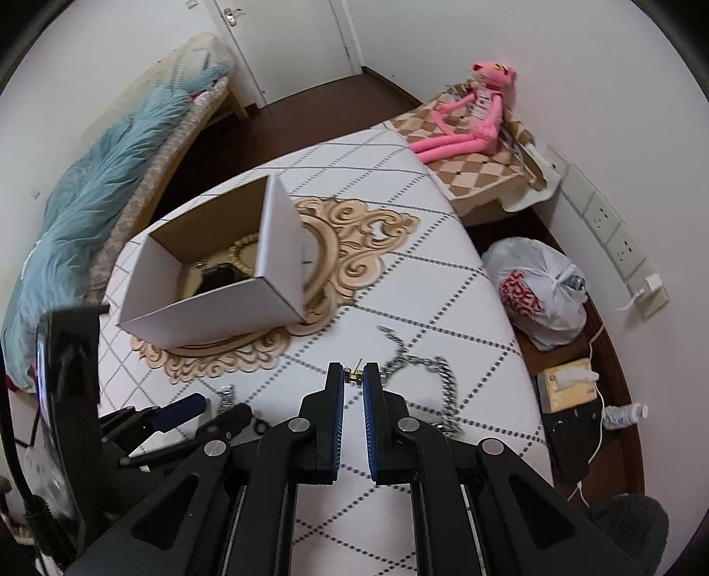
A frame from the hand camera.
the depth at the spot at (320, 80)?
Looks like 1.740 m.
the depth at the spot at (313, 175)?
Looks like 0.319 m.
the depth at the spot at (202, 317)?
Looks like 0.195 m.
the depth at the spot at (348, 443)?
Looks like 0.170 m.
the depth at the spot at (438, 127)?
Looks like 0.664 m.
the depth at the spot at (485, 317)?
Looks like 0.187 m.
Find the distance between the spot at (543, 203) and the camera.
Estimated at 0.570 m.
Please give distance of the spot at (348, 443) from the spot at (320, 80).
Around 2.523 m.
